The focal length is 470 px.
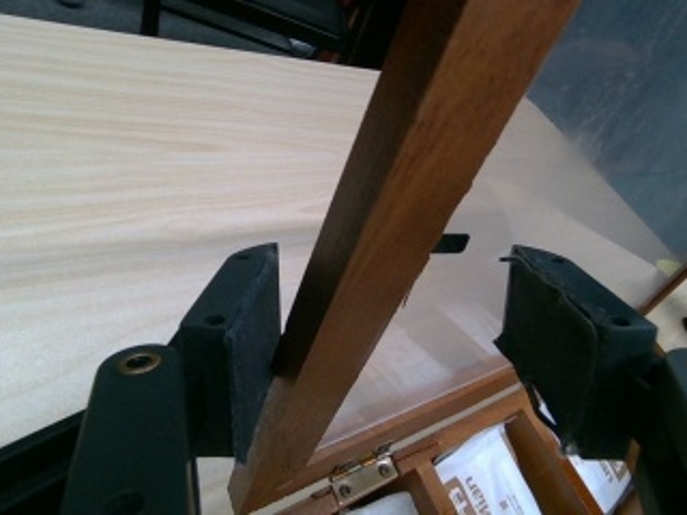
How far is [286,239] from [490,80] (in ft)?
0.714

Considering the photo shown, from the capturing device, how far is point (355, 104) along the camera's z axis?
1.319 ft

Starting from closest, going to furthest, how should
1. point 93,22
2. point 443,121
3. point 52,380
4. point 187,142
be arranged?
point 443,121, point 52,380, point 187,142, point 93,22

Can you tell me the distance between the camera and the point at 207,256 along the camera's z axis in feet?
0.789

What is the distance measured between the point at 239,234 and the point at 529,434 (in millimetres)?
174

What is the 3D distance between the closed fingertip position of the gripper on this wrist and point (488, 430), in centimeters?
10.7

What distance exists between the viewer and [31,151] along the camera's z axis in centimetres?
23.6

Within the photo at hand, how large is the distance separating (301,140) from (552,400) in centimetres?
28.6

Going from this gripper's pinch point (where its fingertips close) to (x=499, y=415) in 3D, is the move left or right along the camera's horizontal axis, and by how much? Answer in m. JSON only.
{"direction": "right", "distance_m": 0.051}

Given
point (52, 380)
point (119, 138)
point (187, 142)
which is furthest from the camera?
point (187, 142)

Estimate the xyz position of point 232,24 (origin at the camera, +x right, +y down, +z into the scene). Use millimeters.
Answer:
(-361, -764, 1532)

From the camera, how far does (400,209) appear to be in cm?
7.0

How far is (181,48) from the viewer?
346 millimetres

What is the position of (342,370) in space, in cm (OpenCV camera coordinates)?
(0.0, 2.2, 9.3)

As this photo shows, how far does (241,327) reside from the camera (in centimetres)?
7.5

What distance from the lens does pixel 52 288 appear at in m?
0.198

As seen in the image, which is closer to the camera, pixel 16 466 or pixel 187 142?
pixel 16 466

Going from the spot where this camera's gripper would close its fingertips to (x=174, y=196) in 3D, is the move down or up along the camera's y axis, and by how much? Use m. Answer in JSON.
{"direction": "up", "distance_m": 0.041}

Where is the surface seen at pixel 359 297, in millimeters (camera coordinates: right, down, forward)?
(3, 7, 81)

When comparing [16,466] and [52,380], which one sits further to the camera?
[52,380]

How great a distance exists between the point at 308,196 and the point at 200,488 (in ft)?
0.595

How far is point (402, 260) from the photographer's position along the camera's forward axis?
79mm

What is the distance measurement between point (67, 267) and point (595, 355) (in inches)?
8.30

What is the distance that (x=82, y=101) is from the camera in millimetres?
271

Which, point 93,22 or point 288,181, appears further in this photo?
point 93,22

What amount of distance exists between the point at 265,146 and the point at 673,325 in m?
0.377

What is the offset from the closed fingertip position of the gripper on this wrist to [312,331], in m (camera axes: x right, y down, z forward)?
(-0.018, 0.006, -0.030)
